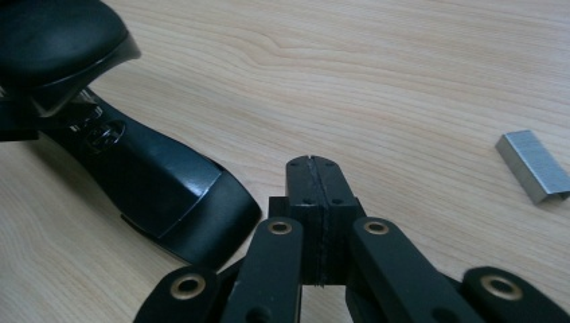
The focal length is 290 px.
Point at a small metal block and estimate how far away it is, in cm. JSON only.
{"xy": [541, 175], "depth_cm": 12.6}
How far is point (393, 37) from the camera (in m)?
0.217
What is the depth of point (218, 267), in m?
0.130
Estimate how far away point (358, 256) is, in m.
0.063
